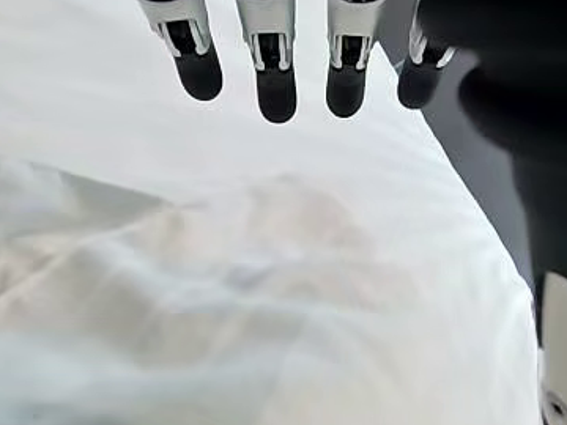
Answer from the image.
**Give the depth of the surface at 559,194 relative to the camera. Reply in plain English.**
Along the camera's viewing axis, the surface at 559,194 is 6.2 cm out.

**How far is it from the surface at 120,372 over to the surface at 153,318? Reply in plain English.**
The straight-line distance between the surface at 120,372 and the surface at 153,318 is 2.2 cm.

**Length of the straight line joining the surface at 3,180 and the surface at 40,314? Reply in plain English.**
Going straight from the surface at 3,180 to the surface at 40,314 covers 4.8 cm.

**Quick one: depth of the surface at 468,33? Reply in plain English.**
Measured from the camera, the surface at 468,33 is 5.8 cm away.

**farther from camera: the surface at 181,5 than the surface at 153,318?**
no

